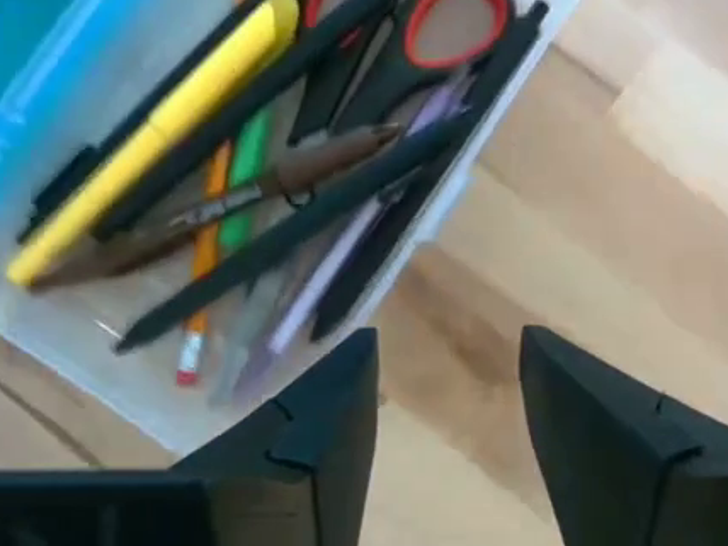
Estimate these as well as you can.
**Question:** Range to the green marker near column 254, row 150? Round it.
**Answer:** Depth: 20 centimetres.

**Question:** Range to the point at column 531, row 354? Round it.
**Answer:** Depth: 10 centimetres.

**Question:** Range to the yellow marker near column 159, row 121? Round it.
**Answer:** Depth: 19 centimetres.

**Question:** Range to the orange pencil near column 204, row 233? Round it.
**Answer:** Depth: 20 centimetres.

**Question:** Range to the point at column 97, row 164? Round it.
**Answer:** Depth: 20 centimetres.

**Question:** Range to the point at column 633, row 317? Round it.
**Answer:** Depth: 20 centimetres.

